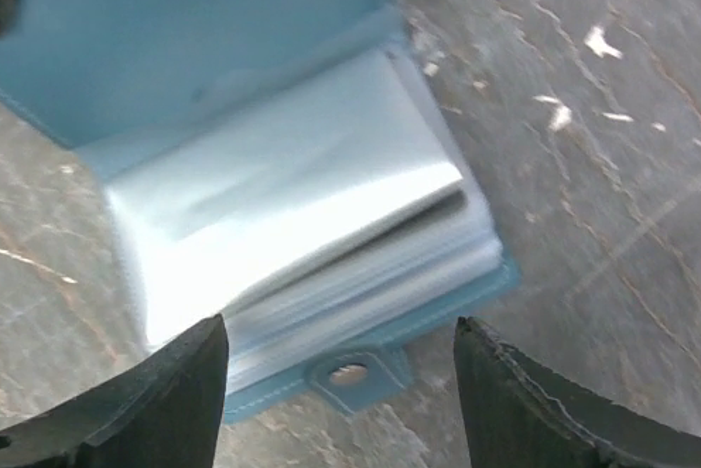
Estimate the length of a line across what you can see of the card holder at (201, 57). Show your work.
Real size ≈ 10.4 cm
Opposite edges: (114, 220), (402, 21)
Size in the image = √((402 - 114)² + (220 - 21)²) = 350 px
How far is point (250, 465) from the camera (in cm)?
19.6
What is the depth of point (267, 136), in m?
0.175
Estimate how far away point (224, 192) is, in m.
0.172
